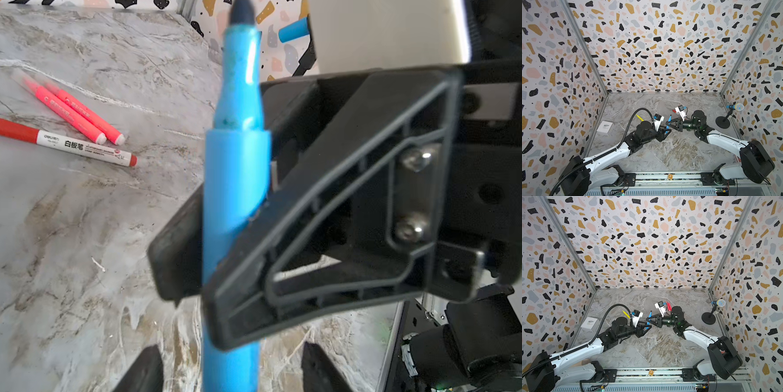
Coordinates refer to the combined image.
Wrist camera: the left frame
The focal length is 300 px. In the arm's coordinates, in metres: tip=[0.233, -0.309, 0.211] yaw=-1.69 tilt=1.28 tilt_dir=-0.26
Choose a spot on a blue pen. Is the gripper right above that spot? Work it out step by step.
Blue pen: at (235, 190)
Going straight down, the gripper lands at: (235, 360)
Error right in the image ~ -0.024 m
Error up in the image ~ 0.017 m
Image right, in the arm's axes = (cos(yaw), sin(yaw)) = (cos(-1.69), sin(-1.69)) = (-0.119, -0.993)
Image up, in the arm's axes = (-sin(yaw), cos(yaw)) = (0.993, -0.119)
Move = error right * image right + error up * image up = -0.024 * (-0.119, -0.993) + 0.017 * (0.993, -0.119) = (0.020, 0.022) m
Goal = tip + move = (0.233, -0.309) + (0.020, 0.022) = (0.253, -0.287) m
Length of the move = sqrt(0.020**2 + 0.022**2) = 0.030 m
Lined up (within 0.02 m)? 0.030 >= 0.02, so no
